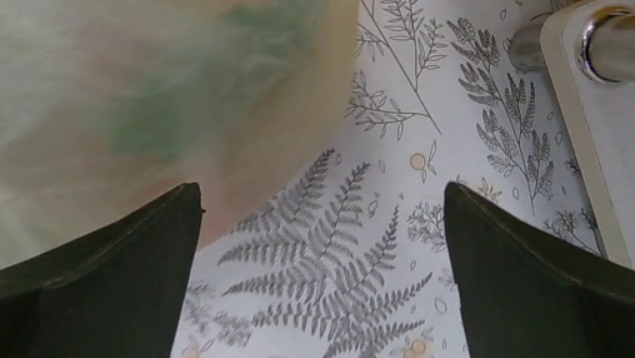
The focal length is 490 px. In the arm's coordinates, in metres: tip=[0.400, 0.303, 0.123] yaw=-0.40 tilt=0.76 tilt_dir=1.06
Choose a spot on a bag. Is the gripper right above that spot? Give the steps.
Bag: at (113, 39)
Going straight down, the gripper lands at: (303, 146)
Gap right in the picture ≈ -0.089 m
Gap up in the picture ≈ 0.053 m
Picture right, in the arm's axes = (cos(yaw), sin(yaw)) = (cos(-0.40), sin(-0.40)) = (0.921, -0.389)
Picture up, in the arm's axes = (-sin(yaw), cos(yaw)) = (0.389, 0.921)
Move = gap right × picture right + gap up × picture up = -0.089 × (0.921, -0.389) + 0.053 × (0.389, 0.921) = (-0.061, 0.083) m
Target = tip + move = (0.400, 0.303) + (-0.061, 0.083) = (0.339, 0.386) m
Length of the move = √((-0.061)² + 0.083²) = 0.103 m
Lined up (within 0.02 m)? 0.103 ≥ 0.02, so no
